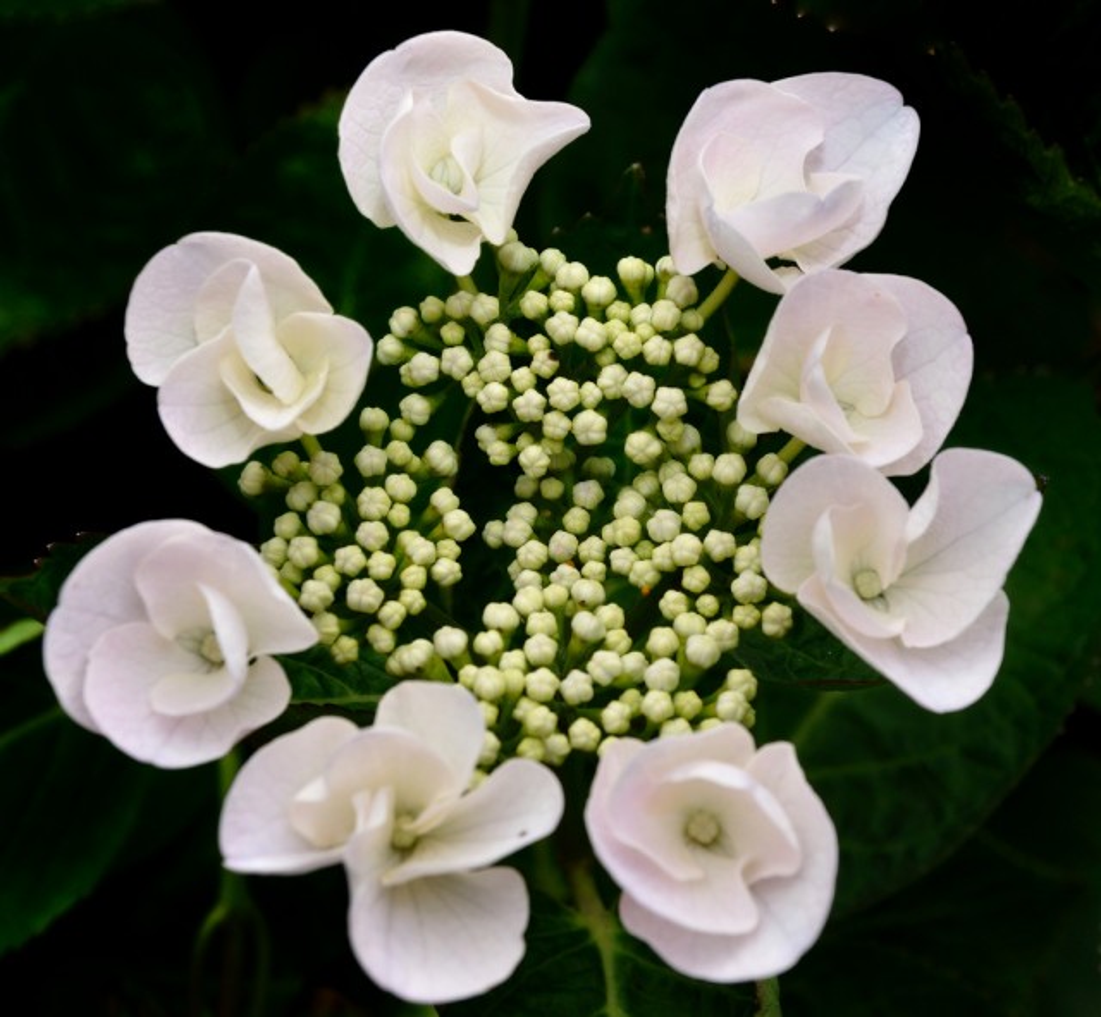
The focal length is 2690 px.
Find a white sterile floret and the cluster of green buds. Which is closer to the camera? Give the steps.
White sterile floret: pixel (401, 835), depth ~ 24.6 cm
Cluster of green buds: pixel (546, 510), depth ~ 27.9 cm
Depths: 24.6 < 27.9
Answer: white sterile floret
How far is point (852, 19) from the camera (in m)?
0.33
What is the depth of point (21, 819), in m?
0.32
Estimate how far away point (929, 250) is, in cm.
34.9
